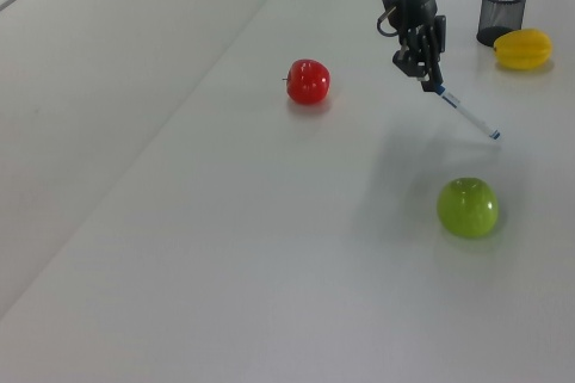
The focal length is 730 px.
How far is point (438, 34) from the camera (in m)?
1.14
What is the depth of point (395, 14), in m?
1.07
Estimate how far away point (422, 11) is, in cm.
105.5
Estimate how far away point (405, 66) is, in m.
1.10
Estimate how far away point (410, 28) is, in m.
1.07
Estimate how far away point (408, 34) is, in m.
1.07
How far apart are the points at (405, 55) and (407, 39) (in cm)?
2.3
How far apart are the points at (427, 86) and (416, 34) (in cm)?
9.4
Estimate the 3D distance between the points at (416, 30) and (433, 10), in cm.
3.9
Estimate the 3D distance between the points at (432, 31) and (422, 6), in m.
0.07
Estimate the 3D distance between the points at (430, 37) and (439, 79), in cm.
7.8
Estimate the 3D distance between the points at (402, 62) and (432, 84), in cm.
8.4
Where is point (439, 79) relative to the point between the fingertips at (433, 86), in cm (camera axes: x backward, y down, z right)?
0.4, -1.1, 0.9
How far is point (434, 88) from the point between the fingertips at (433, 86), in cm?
1.9
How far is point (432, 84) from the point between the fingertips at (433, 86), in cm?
2.4
